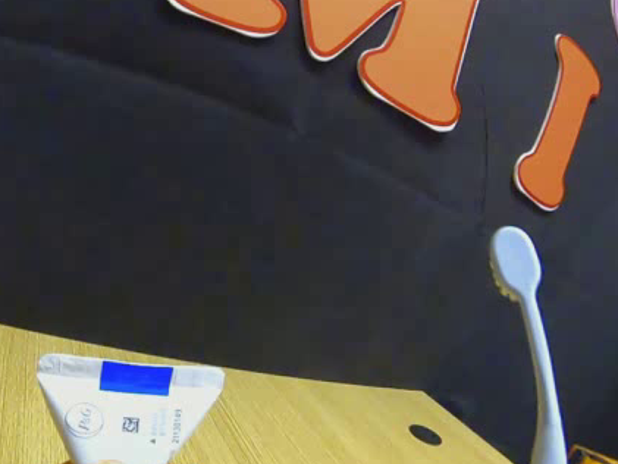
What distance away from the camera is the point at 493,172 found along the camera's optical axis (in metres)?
0.668

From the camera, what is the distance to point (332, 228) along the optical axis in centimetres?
54.3

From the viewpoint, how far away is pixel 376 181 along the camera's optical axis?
0.554 metres

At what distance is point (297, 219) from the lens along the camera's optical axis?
1.688 ft

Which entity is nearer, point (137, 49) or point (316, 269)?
point (137, 49)

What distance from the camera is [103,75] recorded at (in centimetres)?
38.3

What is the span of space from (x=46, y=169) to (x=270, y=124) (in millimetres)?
232

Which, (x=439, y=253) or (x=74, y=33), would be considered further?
(x=439, y=253)

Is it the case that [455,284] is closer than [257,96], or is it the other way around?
[257,96]

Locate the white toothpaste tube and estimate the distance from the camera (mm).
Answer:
[122, 433], 112 mm

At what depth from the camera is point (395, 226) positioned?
1.954 feet

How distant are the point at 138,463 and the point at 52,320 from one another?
0.386m

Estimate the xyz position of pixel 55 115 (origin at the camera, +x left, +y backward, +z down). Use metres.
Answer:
(0.221, -0.371, -0.128)

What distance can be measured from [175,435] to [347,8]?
1.628ft

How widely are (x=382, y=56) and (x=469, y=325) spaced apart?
507mm

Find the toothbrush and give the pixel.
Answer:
(548, 458)

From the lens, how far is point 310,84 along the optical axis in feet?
1.579

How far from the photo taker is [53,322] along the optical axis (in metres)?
0.426

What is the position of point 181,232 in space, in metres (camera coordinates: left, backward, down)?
(0.130, -0.468, 0.001)
